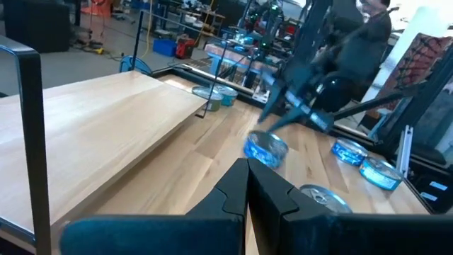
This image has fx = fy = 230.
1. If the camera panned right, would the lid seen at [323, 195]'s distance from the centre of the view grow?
No.
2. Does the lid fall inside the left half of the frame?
No.
